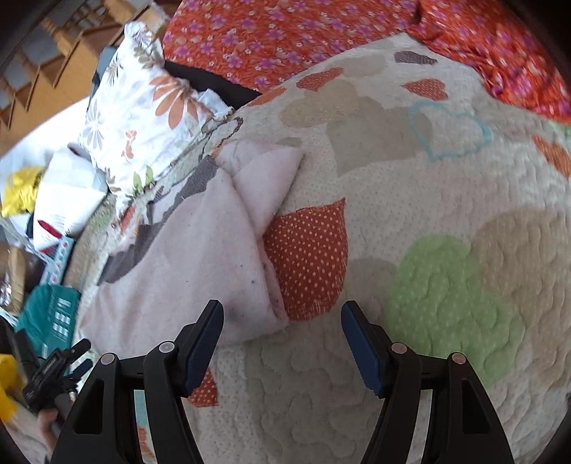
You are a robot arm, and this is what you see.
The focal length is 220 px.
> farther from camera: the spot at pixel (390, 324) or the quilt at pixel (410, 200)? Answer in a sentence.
It would be the quilt at pixel (410, 200).
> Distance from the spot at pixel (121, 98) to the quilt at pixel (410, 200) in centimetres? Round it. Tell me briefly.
About 59 centimeters apart.
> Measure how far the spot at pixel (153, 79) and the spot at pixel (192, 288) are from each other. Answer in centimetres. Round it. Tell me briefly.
Best guess: 46 centimeters.
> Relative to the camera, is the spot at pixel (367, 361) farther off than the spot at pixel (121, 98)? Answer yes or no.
No.
